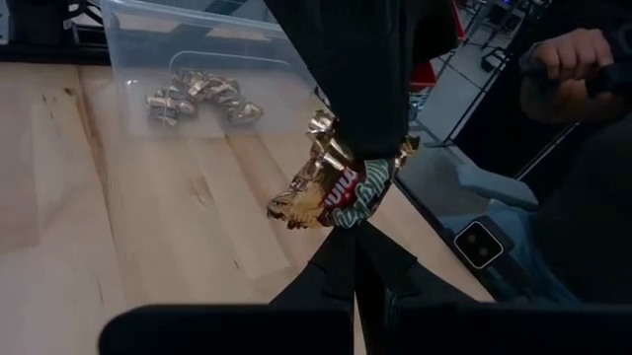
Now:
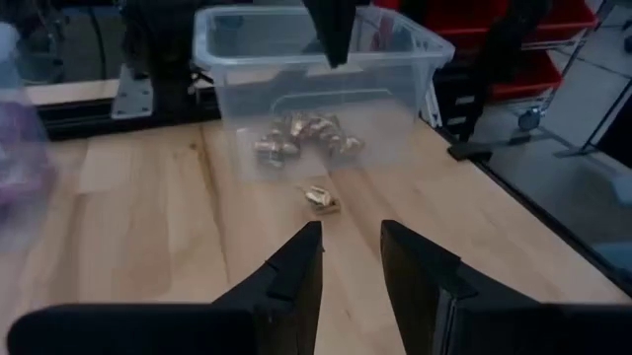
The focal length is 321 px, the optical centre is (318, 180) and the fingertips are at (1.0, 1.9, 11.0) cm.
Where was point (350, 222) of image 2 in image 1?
[243, 183]
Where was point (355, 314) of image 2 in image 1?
[243, 263]
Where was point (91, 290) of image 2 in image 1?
out of view
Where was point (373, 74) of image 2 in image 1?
[276, 45]
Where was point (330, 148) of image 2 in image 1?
[228, 112]
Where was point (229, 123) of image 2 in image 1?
[120, 72]
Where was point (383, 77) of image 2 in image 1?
[285, 50]
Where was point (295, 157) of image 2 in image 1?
[191, 117]
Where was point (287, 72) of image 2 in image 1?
[188, 27]
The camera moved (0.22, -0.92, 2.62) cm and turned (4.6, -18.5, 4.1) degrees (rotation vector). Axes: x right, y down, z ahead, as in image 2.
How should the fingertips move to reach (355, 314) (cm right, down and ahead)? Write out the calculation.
Same point in image 1: (243, 263)
Lens distortion: small
Corrected for the turn = (243, 263) rotated by (-4.6, 18.5, -4.1) degrees = (355, 291)
Parallax in y = 291 - 314 = -23 px
Pixels from centre = 291 - 180 = 111 px
Depth = (focal length * move down - pixels from centre * move ahead) / parallax = (321 * (-0.92) - 111 * 2.62) / (-23) = (-295.32 - 290.82) / (-23) = -586.14 / (-23) = 25.5 cm
Right of the camera = (x - centre x) * depth / focal length = (355 - 318) * 25.5 / 321 = 2.9 cm
Down from the camera = (y - centre y) * depth / focal length = (314 - 180) * 25.5 / 321 = 10.6 cm
From the fingertips = (right, down, depth) - fingertips = (2.9, 10.6, 25.5) - (1.0, 1.9, 11.0) = (1.9, 8.7, 14.5) cm
Is that point where the fingertips would close? no
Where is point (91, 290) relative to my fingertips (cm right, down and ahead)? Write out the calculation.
Same point in image 1: out of view, so can't triangulate
Estimated depth ~ 26.0 cm
Right of the camera ~ -18.6 cm
Down from the camera ~ 9.1 cm
From the fingertips = (right, down, depth) - fingertips = (-18.6, 9.1, 26.0) - (1.0, 1.9, 11.0) = (-19.6, 7.2, 15.0) cm
Is that point where the fingertips would close? no
